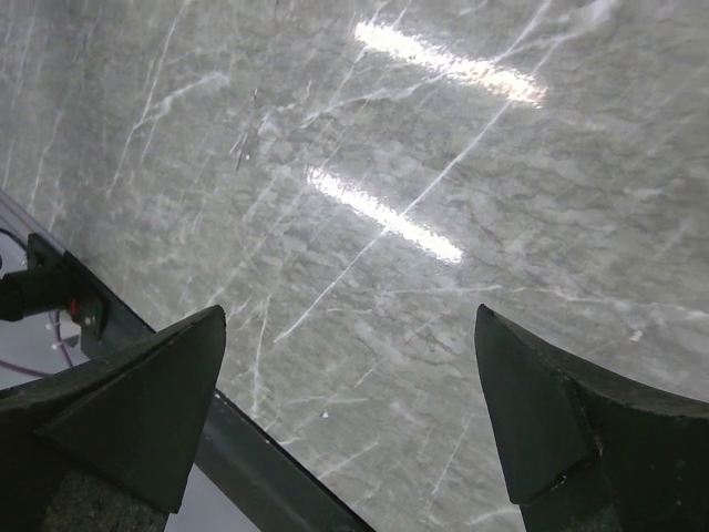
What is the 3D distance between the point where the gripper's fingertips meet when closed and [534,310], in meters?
0.181

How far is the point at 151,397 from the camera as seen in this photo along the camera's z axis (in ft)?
0.325

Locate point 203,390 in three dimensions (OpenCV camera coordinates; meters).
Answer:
(-0.048, 0.038, 0.130)

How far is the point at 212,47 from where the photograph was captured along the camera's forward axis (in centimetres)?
39.0

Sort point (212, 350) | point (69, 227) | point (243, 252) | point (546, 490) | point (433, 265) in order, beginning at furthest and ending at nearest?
1. point (69, 227)
2. point (243, 252)
3. point (433, 265)
4. point (212, 350)
5. point (546, 490)

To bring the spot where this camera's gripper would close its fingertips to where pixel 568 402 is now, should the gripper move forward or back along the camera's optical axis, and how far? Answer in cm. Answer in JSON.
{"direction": "back", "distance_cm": 6.9}

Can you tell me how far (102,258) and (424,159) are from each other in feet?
1.513

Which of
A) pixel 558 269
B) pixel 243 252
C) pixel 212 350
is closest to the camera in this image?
pixel 212 350

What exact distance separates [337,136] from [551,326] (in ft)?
0.680

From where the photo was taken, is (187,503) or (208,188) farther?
(187,503)

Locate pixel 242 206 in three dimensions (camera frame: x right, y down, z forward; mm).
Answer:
(-113, -53, 407)

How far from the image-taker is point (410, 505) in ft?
1.212

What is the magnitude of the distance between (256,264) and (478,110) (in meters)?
0.240

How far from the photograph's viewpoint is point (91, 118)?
511 mm

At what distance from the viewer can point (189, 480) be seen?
0.541 m

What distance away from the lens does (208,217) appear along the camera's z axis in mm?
435

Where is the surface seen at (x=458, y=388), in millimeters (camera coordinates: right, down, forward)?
(71, 93, 325)

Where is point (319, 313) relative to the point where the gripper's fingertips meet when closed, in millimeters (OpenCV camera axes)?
(-33, 25, 233)

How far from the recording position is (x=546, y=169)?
26.5 cm

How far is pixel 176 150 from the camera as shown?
441mm

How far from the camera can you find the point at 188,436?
12.0cm

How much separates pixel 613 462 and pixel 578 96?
23.9cm

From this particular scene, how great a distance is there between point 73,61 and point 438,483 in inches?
23.66

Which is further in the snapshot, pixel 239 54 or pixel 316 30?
pixel 239 54

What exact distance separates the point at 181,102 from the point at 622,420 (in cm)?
45.8

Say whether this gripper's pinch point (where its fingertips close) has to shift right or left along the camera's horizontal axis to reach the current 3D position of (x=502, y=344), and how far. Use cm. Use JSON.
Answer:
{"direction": "right", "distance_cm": 4.3}

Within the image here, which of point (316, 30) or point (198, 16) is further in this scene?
point (198, 16)
